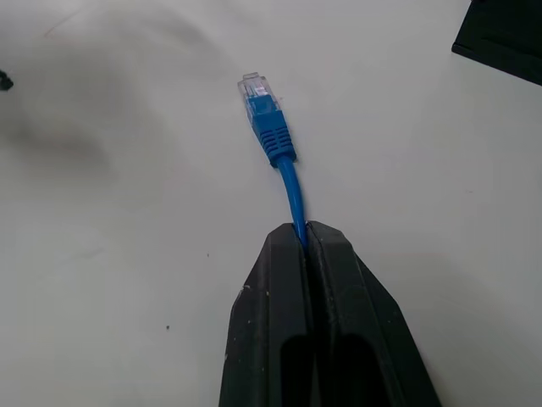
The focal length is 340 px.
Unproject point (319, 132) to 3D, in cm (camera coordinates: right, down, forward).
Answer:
(2.1, -2.8, 13.3)

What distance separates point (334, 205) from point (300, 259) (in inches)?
1.74

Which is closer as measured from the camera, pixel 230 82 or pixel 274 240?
pixel 274 240

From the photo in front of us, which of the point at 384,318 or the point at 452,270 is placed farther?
the point at 452,270

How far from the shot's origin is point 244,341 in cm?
6.0

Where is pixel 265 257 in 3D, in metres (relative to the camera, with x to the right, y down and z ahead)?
(0.000, 0.012, 0.076)

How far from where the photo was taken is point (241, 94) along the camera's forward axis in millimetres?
149

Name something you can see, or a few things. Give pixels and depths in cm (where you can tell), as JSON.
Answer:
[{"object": "plug", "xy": [257, 95], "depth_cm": 14.3}, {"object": "blue ethernet cable", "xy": [288, 183]}]

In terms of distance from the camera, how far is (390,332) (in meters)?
0.061

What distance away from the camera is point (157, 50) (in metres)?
0.178

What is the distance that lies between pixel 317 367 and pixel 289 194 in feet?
0.197

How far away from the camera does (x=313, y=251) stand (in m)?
0.079

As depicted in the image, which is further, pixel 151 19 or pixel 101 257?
pixel 151 19

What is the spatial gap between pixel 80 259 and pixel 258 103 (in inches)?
3.45

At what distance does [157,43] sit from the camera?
0.182 metres

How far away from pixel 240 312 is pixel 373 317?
2.5 centimetres

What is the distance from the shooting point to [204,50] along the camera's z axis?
0.571 feet

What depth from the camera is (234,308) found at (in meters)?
0.068
